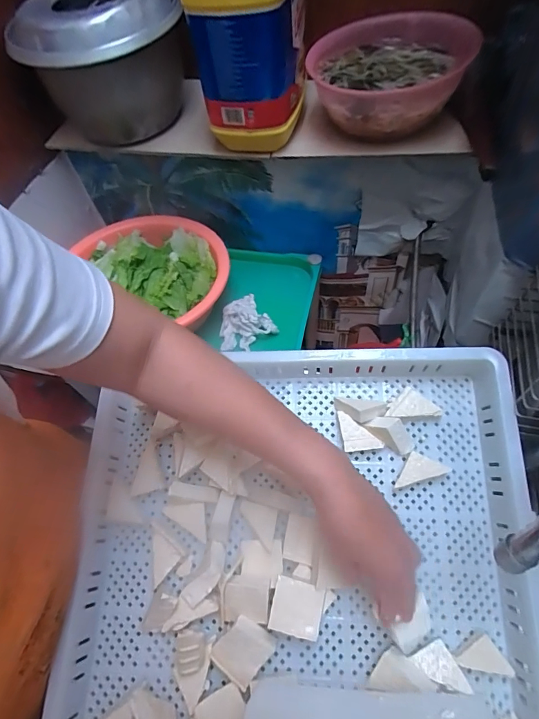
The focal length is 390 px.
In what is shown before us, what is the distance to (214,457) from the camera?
444 mm

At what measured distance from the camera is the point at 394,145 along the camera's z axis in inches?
23.01

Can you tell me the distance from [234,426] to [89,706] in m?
0.34

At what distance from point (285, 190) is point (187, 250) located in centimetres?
22.3

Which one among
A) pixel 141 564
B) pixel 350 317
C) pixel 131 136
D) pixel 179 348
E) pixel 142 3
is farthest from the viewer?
pixel 350 317

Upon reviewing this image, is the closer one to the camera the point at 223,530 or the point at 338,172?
the point at 223,530

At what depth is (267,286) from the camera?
0.85 metres

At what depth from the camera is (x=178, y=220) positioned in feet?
2.65

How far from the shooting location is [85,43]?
0.51 meters

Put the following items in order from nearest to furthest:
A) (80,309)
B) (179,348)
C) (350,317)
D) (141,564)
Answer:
(80,309)
(179,348)
(141,564)
(350,317)

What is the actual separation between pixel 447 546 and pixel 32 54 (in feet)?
2.64

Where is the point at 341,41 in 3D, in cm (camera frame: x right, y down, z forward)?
(11.4, -50.0, 62.3)

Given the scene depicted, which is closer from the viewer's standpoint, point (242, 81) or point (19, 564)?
point (19, 564)

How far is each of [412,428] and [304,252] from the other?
1.582 ft

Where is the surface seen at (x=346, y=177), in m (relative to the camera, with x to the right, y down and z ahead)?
(0.130, -0.305, 0.661)

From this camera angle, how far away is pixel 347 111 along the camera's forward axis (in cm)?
54.3

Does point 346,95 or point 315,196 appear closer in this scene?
point 346,95

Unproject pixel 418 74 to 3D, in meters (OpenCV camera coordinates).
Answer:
(0.207, -0.396, 0.553)

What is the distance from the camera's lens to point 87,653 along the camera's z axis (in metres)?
0.40

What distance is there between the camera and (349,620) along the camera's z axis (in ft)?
1.34

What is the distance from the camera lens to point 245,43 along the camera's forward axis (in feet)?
1.59

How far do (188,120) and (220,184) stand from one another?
115 millimetres

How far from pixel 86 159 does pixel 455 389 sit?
2.514 ft
